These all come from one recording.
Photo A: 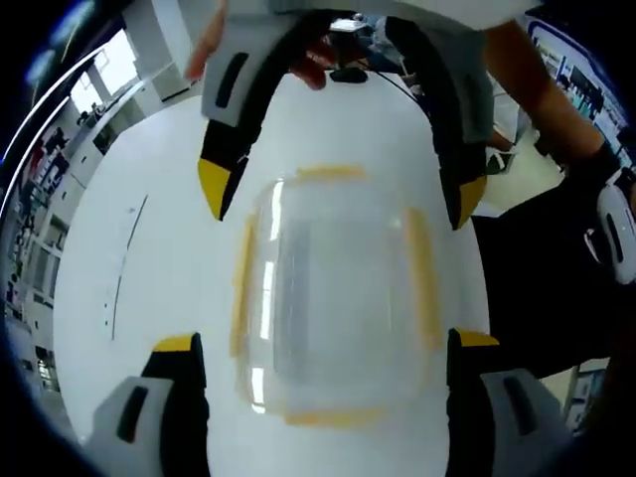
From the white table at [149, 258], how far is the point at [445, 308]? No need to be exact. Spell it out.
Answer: four hundred nineteen millimetres
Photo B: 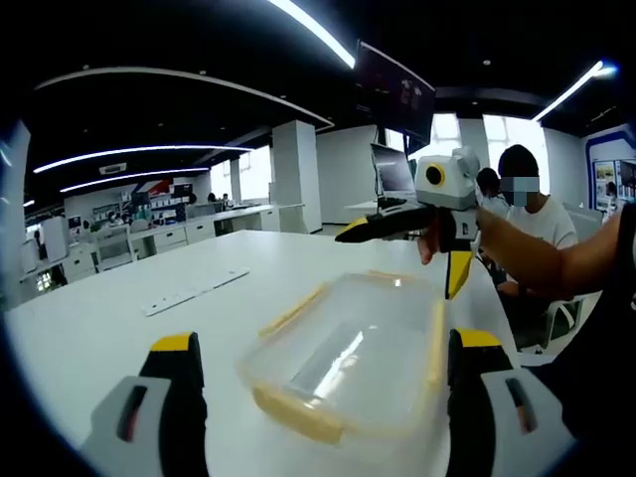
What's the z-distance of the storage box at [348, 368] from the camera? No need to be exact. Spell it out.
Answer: two hundred one millimetres
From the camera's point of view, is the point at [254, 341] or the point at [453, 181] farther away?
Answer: the point at [254, 341]
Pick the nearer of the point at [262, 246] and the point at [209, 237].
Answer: the point at [262, 246]
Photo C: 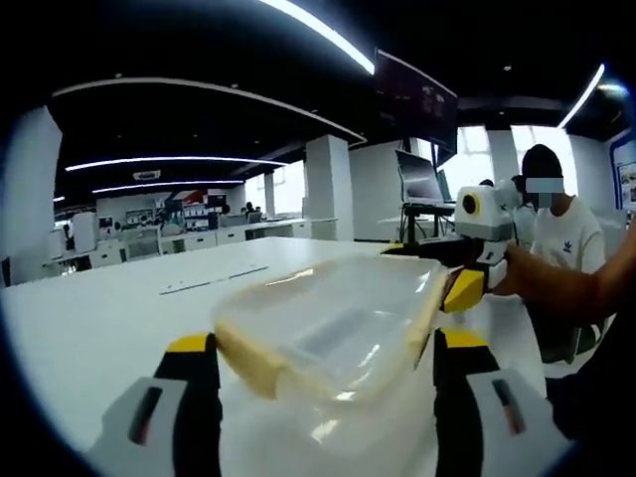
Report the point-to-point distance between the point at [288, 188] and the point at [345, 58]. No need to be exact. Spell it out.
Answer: three thousand nine hundred forty-three millimetres
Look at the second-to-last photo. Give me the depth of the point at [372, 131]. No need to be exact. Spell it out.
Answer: four thousand one hundred sixty-nine millimetres
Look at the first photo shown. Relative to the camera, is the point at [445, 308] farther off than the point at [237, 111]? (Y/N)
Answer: Y
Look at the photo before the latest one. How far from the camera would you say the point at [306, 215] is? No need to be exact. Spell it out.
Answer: four thousand three hundred two millimetres
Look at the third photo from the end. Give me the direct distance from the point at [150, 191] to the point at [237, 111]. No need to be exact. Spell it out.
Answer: three hundred ninety-five millimetres
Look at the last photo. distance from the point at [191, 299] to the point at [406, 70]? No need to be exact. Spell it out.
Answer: one thousand ninety-six millimetres
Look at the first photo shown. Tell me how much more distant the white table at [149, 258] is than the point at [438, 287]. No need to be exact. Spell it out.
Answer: thirty-seven millimetres
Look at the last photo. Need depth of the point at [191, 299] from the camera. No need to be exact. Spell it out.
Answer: three hundred nineteen millimetres
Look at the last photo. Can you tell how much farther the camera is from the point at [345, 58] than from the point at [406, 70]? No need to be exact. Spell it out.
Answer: one thousand two hundred forty-four millimetres
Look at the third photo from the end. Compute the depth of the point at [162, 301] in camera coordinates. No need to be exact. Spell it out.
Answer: two hundred eighteen millimetres
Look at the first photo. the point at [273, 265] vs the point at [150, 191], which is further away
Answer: the point at [150, 191]
